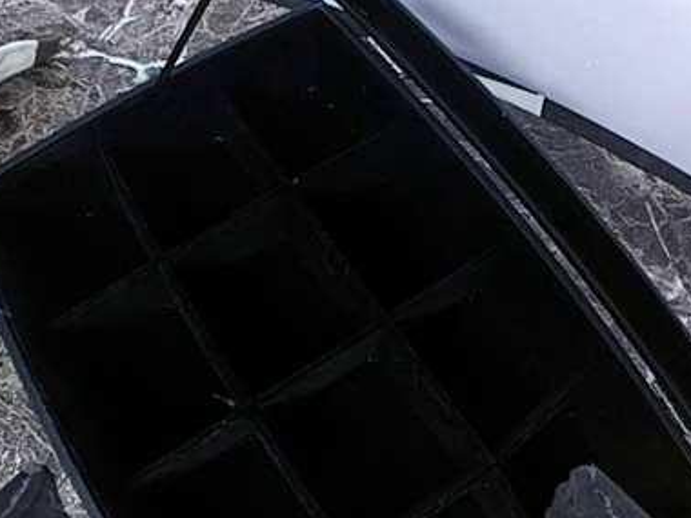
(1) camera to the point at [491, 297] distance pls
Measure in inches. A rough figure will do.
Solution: 14
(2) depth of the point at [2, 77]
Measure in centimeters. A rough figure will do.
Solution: 38
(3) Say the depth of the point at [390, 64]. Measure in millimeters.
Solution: 331
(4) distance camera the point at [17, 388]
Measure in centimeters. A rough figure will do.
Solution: 32
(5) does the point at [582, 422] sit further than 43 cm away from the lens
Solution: No.
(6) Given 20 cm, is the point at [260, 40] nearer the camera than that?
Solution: No.
